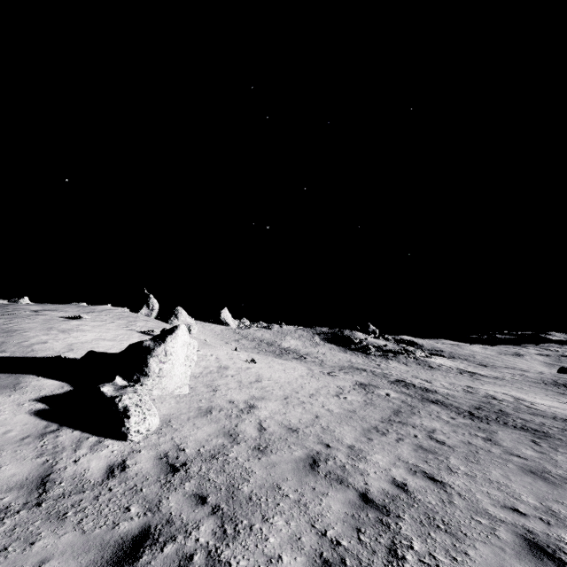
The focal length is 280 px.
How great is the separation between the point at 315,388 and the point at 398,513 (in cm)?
1042

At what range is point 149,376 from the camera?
9062mm

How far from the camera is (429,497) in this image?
5.61m

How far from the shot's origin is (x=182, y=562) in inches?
138

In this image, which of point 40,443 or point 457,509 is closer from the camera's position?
point 457,509

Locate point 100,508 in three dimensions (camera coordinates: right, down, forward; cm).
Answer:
(-284, 349, 440)

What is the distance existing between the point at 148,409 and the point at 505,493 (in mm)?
8415

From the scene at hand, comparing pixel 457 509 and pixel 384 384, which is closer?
pixel 457 509

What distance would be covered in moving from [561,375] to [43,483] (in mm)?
56390

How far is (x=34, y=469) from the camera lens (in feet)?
16.6

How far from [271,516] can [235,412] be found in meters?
5.36

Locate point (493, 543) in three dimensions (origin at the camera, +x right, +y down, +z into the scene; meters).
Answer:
(3.19, 3.96, 4.32)

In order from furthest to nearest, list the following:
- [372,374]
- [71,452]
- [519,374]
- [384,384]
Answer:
[519,374]
[372,374]
[384,384]
[71,452]

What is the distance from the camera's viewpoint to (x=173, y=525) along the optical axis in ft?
13.6

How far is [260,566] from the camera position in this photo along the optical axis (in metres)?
3.55

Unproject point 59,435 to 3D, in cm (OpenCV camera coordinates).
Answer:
(-484, 329, 614)

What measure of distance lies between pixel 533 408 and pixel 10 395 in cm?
2414

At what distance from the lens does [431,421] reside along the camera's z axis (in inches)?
462

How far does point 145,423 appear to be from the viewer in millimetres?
6859

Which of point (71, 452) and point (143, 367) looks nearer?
point (71, 452)

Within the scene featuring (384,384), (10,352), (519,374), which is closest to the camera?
(10,352)

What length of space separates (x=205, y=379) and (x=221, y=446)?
610 cm

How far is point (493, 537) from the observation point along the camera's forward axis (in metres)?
4.47
